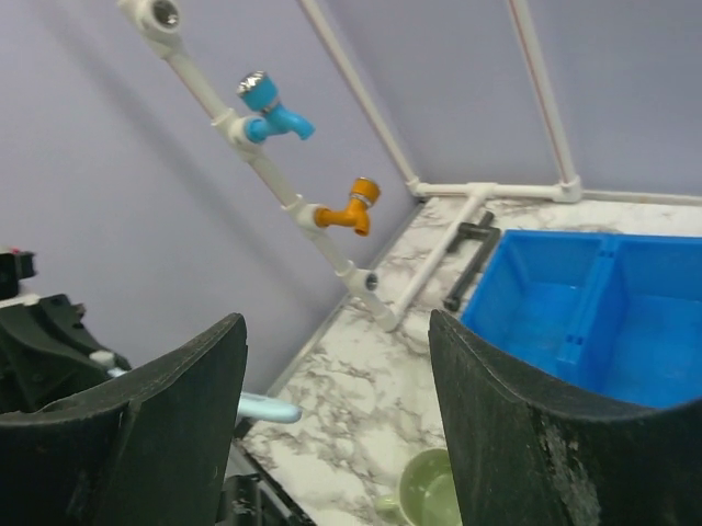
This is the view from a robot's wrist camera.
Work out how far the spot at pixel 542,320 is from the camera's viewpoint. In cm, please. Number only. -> 65.6
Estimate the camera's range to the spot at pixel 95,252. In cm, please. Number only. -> 66.4
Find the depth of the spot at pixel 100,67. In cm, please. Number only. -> 62.4
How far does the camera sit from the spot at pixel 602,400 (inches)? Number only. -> 2.8
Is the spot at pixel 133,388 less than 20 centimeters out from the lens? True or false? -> true
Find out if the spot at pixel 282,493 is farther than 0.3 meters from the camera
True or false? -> true
